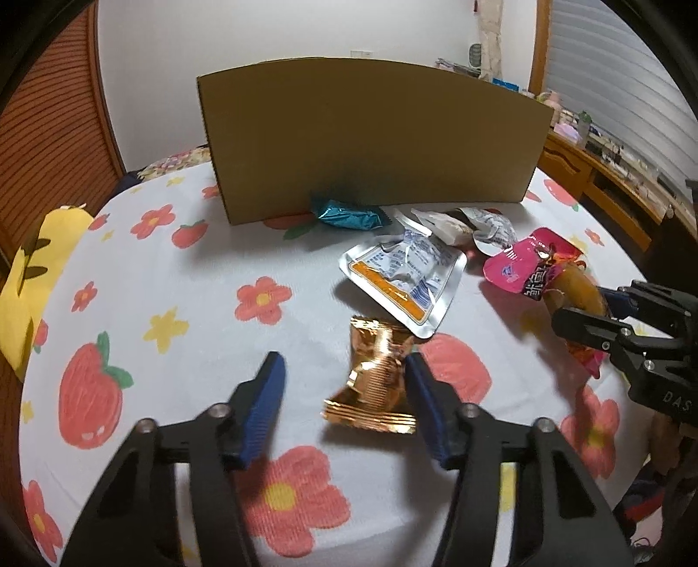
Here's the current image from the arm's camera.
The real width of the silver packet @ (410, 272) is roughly 6.3cm.
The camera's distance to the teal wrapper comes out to 17.5cm.
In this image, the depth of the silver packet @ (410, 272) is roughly 15.4cm.
